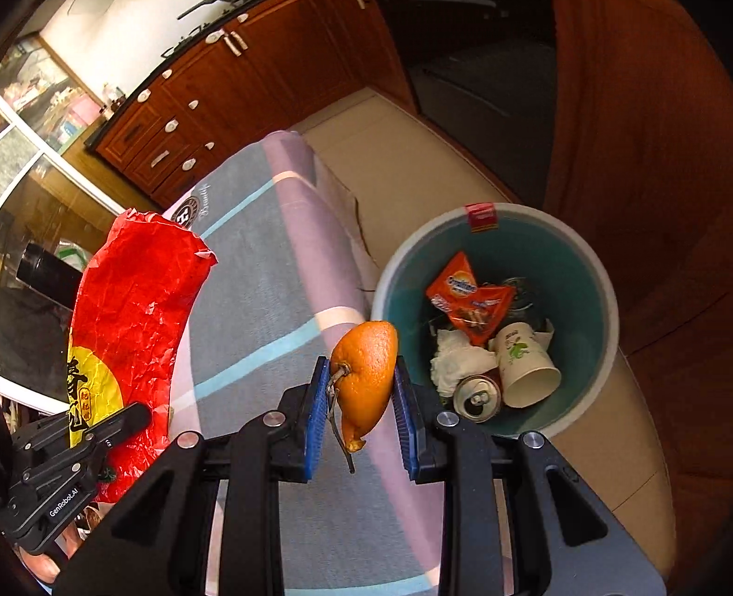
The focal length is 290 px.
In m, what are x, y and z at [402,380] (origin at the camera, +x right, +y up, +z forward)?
(0.013, -0.030, 0.102)

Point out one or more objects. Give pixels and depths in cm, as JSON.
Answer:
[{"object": "paper cup", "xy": [528, 367], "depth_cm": 25.3}, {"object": "table", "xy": [253, 283], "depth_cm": 26.4}, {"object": "bin", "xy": [598, 292], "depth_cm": 20.5}, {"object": "can", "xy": [477, 397], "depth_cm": 28.7}, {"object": "orange packet", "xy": [467, 297], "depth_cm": 31.5}, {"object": "orange peel", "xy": [365, 372], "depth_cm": 10.5}]

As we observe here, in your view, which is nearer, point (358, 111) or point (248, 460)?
point (248, 460)

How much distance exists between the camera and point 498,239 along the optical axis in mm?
296

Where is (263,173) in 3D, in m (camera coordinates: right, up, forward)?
(-0.137, 0.167, 0.342)

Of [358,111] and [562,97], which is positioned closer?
[562,97]

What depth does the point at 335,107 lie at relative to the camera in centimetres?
118.5

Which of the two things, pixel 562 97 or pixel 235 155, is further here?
pixel 235 155

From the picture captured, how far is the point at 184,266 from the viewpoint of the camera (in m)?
0.125

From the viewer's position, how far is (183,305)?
0.136m

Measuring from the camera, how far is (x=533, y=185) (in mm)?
518

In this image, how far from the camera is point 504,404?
28.6 cm

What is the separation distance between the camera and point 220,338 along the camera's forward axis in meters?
0.254

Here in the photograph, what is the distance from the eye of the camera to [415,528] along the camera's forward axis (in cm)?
13.8

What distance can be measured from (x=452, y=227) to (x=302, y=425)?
0.261m

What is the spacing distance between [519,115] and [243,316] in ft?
1.863

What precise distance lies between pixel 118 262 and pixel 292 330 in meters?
0.147
